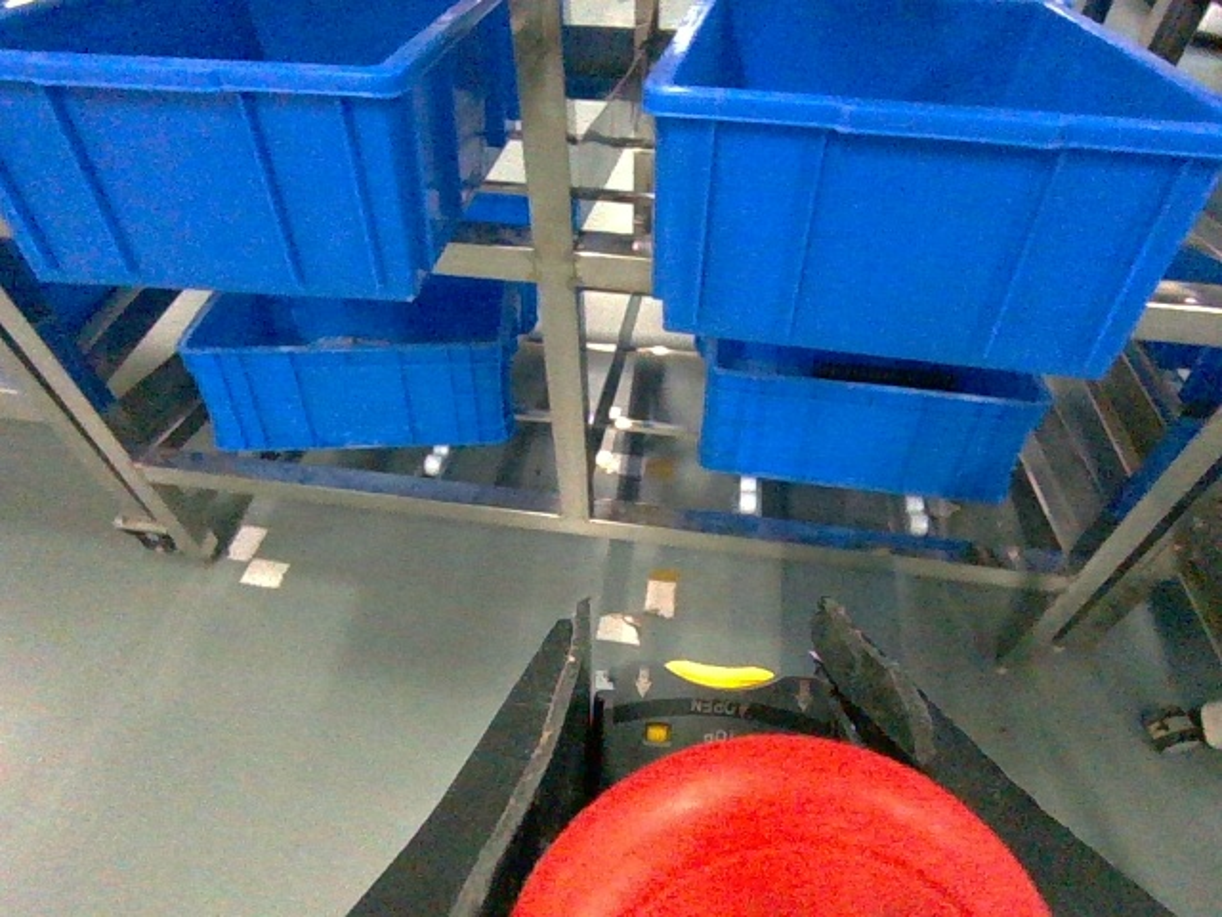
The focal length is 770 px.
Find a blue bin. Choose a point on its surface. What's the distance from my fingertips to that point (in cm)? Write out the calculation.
Where the fingertips would meet: at (698, 649), depth ~ 10.0 cm
Blue bin: at (791, 415), depth ~ 99.1 cm
Forward = object depth - fingertip depth = 99.1 - 10.0 = 89.1 cm
Right of the fingertips ~ 19.8 cm
Down from the fingertips ~ -10.2 cm
Distance = sqrt(forward**2 + right**2 + down**2) = sqrt(89.1**2 + 19.8**2 + (-10.2)**2) = 91.8 cm
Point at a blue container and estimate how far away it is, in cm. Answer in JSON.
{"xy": [965, 182], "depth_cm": 46.0}
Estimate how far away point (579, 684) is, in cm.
8.7
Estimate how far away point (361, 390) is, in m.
1.021
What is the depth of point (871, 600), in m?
1.239
